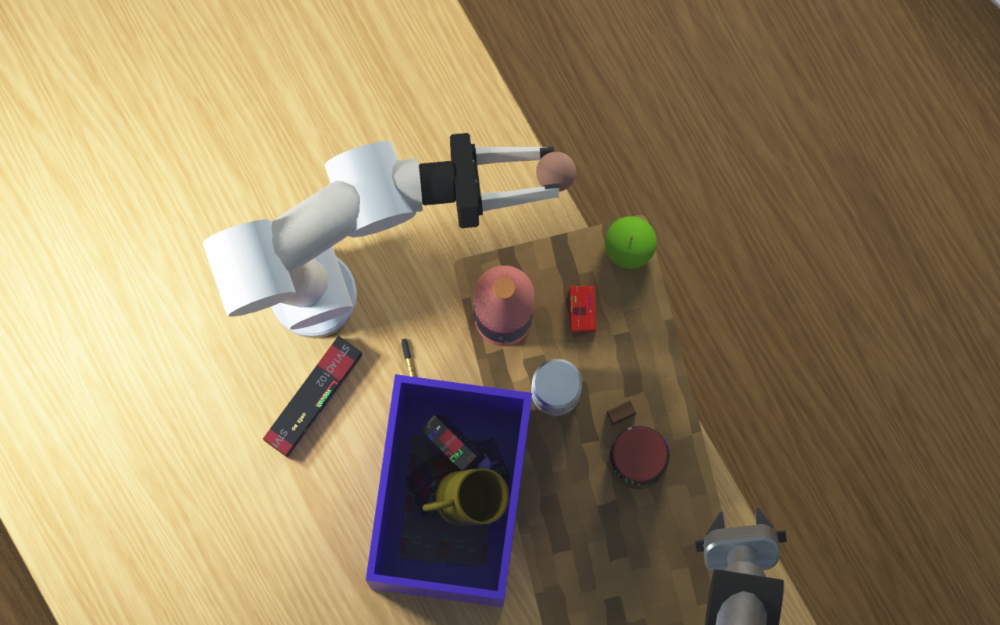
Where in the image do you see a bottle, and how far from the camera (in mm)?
(504, 305), 5019 mm

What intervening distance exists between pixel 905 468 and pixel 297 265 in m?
1.488

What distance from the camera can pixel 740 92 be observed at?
603.9cm

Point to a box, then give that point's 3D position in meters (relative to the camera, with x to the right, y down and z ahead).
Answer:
[583,308], at (0.125, -0.005, 5.273)

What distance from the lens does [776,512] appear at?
5.941m

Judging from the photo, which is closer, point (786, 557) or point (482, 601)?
point (482, 601)

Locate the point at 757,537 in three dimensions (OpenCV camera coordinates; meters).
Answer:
(0.367, 0.321, 5.007)

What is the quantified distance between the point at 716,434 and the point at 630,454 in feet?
2.651

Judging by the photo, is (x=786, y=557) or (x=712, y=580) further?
(x=786, y=557)

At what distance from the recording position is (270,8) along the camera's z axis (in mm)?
5359

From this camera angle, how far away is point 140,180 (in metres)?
5.323

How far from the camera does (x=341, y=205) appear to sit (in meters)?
4.885

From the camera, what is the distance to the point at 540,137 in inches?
237.31

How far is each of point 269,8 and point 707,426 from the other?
44.74 inches

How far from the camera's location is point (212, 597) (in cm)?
523.7

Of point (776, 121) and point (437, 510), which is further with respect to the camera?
point (776, 121)

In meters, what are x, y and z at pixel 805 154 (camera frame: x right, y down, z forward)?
(0.524, -0.272, 6.024)

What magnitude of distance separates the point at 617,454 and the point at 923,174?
110.8cm

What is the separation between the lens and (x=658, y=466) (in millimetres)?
5168
